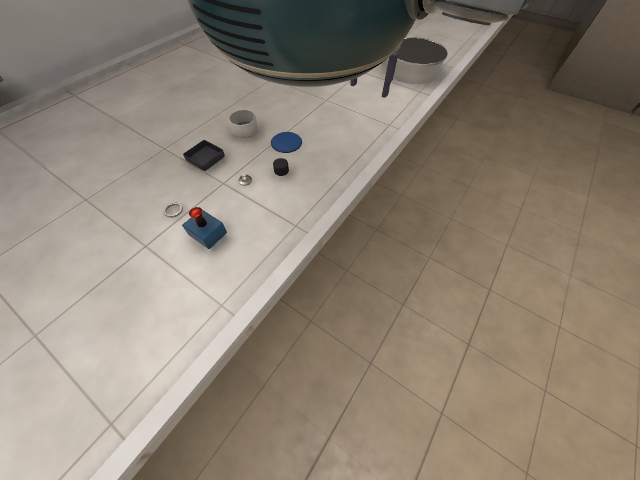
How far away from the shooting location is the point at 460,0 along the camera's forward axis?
254mm

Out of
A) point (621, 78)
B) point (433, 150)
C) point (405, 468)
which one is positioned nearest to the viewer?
point (405, 468)

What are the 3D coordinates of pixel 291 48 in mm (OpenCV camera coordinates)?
(-29, -192, 282)

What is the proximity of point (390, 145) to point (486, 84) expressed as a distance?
2.95 meters

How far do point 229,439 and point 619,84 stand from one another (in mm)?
4347

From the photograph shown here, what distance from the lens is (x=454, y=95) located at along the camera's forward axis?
296.9cm

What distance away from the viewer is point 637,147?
2.52m

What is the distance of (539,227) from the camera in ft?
6.62

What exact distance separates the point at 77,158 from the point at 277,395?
51.97 inches

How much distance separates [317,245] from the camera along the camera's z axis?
0.80 m

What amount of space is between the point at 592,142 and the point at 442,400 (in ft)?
9.07

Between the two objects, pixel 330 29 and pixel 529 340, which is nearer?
pixel 330 29

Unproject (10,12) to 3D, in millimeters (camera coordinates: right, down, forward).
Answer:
(-1220, -897, 1107)

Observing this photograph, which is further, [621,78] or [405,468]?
[621,78]

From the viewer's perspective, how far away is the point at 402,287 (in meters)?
1.75

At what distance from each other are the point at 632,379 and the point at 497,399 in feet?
2.46

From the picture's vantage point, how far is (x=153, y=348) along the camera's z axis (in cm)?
63.7

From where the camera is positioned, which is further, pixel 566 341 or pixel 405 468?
pixel 566 341

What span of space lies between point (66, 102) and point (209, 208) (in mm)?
917

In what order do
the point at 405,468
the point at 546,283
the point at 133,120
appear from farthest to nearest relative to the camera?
the point at 546,283 > the point at 405,468 > the point at 133,120

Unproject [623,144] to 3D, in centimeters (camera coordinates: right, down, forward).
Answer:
(274.9, -86.5, 254.3)

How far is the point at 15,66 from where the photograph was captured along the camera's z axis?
46.70 inches

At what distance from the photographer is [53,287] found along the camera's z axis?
71.6 centimetres
